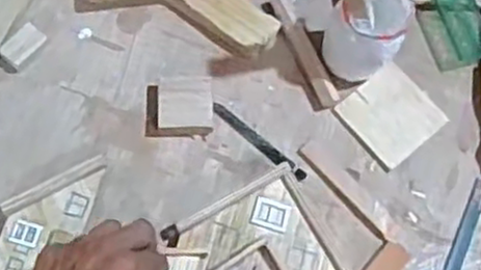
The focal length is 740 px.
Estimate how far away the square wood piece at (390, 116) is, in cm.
70.5
